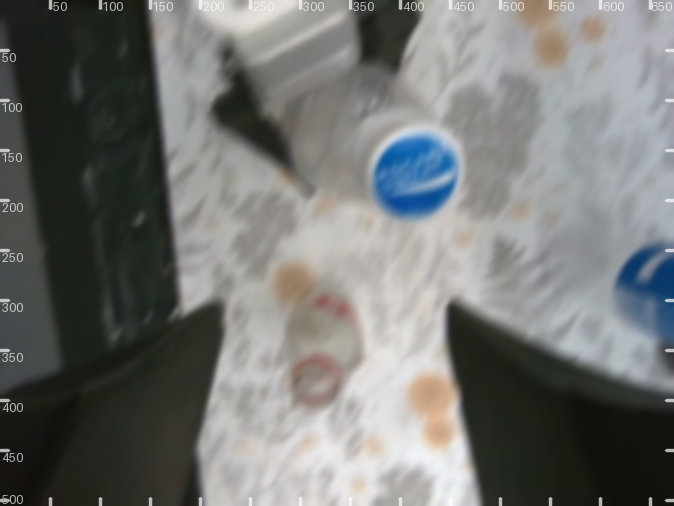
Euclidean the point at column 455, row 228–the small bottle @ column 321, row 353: 0.190 meters.
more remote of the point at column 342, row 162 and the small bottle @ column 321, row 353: The small bottle @ column 321, row 353.
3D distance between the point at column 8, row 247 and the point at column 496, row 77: 0.474 meters.
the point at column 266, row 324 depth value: 0.394 meters.
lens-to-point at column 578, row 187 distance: 0.374 meters.
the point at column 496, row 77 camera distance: 0.361 meters.
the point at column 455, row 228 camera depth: 0.380 meters.
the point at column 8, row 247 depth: 0.385 meters.
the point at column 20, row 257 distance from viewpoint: 0.387 meters.
